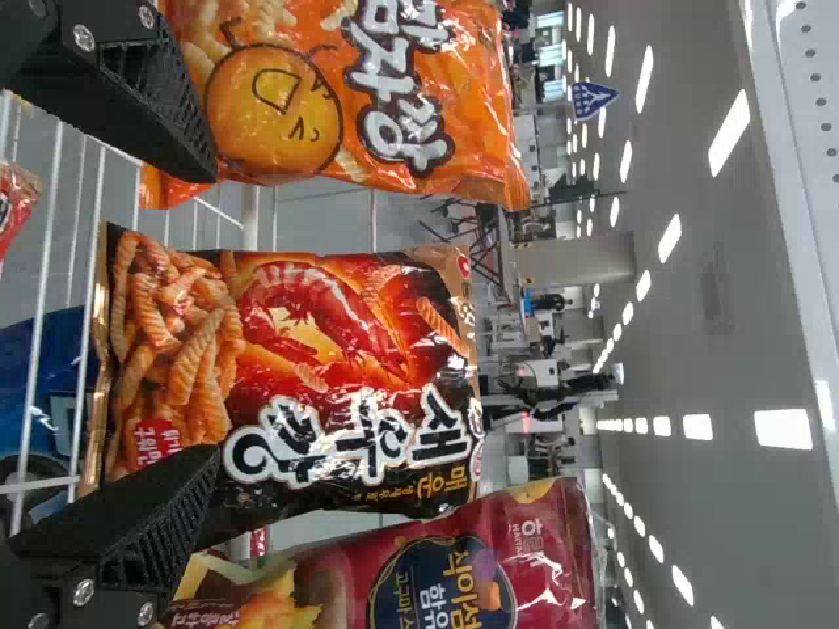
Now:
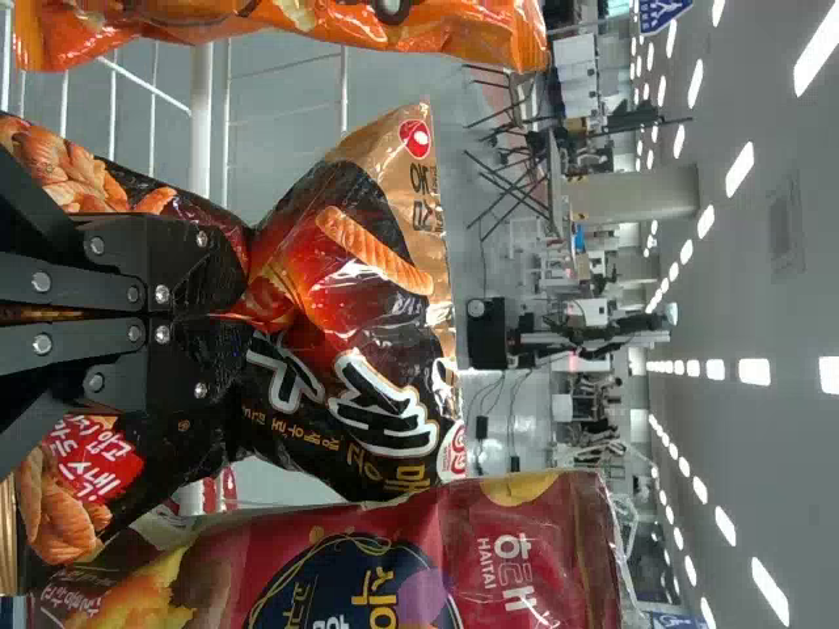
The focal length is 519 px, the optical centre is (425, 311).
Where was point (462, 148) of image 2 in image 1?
[416, 219]
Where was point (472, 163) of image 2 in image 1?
[426, 232]
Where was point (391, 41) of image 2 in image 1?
[418, 188]
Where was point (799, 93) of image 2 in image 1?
[714, 173]
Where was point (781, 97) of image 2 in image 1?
[700, 177]
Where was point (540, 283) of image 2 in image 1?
[492, 346]
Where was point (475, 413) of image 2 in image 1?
hidden
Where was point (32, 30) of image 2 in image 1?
[155, 181]
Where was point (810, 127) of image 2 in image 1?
[726, 203]
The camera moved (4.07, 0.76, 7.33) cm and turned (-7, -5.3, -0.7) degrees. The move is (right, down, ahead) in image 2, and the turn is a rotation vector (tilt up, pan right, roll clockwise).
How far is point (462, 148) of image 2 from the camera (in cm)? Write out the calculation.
Same point in image 1: (416, 219)
Lens distortion: small
Without the rotation = (416, 219) rotated by (7, 5.3, 0.7) degrees = (466, 152)
Disparity in x = 466 − 462 = 4 px, too small to triangulate
Depth by eye ≈ 420.6 cm
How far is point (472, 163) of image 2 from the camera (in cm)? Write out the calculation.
Same point in image 1: (426, 232)
Lens distortion: small
Without the rotation = (426, 232) rotated by (7, 5.3, 0.7) degrees = (476, 165)
Disparity in x = 476 − 472 = 4 px, too small to triangulate
Depth by eye ≈ 440.6 cm
